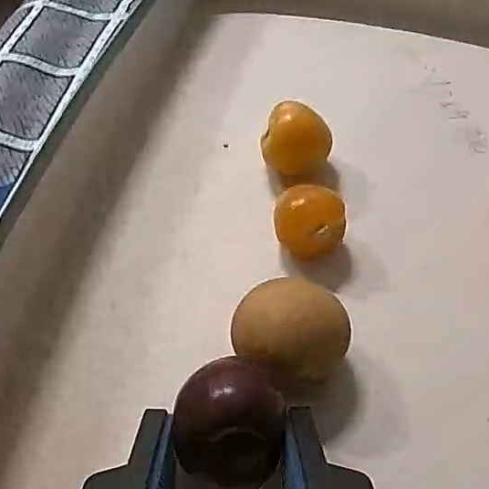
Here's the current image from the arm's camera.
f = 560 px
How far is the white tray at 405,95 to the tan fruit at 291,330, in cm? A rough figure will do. 12
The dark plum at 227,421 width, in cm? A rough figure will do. 2
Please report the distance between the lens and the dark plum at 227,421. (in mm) 110
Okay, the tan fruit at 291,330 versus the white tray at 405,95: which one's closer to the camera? tan fruit
